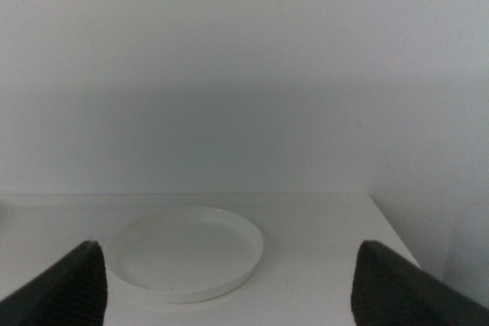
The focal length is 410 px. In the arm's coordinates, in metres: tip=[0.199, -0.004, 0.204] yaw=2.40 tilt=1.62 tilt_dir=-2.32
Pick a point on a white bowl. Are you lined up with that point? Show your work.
White bowl: pixel (182, 252)
Where the gripper would land if lowered straight down: below the picture
Error right in the picture ≈ -0.044 m
Error up in the picture ≈ 0.341 m
Picture right, in the arm's axes = (cos(yaw), sin(yaw)) = (cos(2.40), sin(2.40)) = (-0.737, 0.675)
Picture up, in the arm's axes = (-sin(yaw), cos(yaw)) = (-0.675, -0.737)
Move = error right × picture right + error up × picture up = -0.044 × (-0.737, 0.675) + 0.341 × (-0.675, -0.737) = (-0.198, -0.281) m
Target = tip + move = (0.199, -0.004) + (-0.198, -0.281) = (0.001, -0.285) m
Distance to move = √((-0.198)² + (-0.281)²) = 0.344 m
Lined up (within 0.02 m)? 0.344 ≥ 0.02, so no
